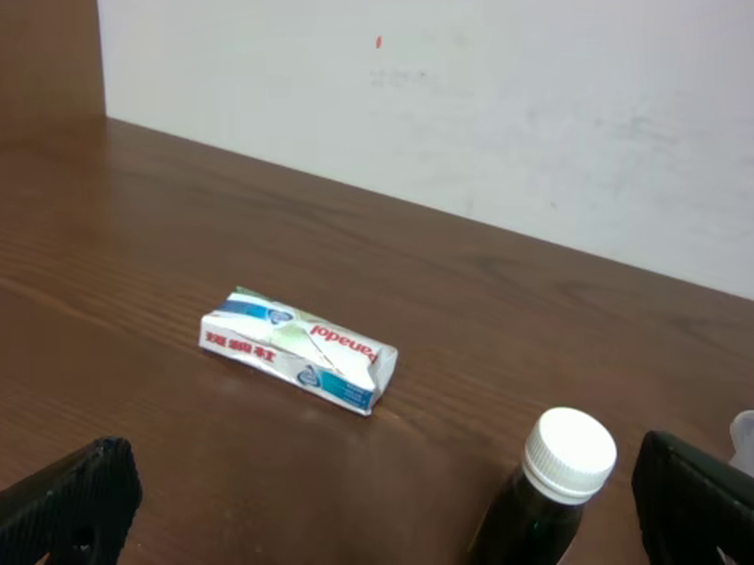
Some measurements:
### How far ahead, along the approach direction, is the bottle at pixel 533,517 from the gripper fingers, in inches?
~2.4 inches

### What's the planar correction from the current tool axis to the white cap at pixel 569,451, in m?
right 0.069 metres and down 0.063 metres

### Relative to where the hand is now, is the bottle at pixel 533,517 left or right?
right

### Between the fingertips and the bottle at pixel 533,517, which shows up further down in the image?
the bottle at pixel 533,517

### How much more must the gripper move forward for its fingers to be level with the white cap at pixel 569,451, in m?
~0.066 metres

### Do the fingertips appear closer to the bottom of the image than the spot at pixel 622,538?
no

